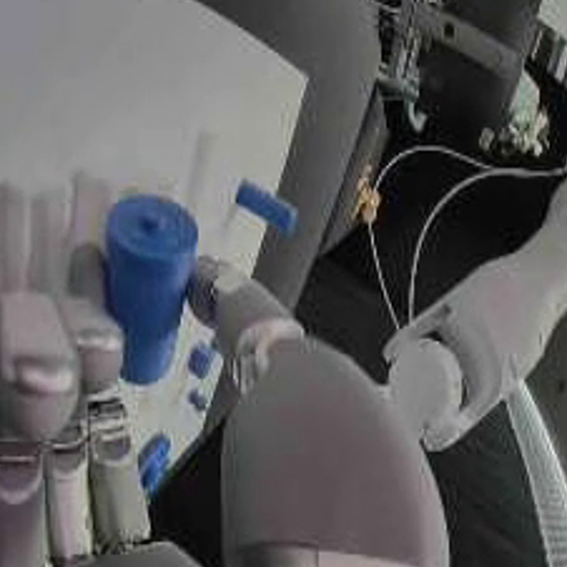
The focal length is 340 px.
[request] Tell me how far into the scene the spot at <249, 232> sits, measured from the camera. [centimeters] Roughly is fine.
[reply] approx. 29 centimeters
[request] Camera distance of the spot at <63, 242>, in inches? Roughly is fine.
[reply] approx. 4 inches
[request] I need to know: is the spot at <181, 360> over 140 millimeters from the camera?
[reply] yes
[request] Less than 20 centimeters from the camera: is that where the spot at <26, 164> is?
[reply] yes
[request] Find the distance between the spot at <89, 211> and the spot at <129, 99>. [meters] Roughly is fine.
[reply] approx. 0.04 meters
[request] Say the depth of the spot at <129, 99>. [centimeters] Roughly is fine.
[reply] approx. 12 centimeters
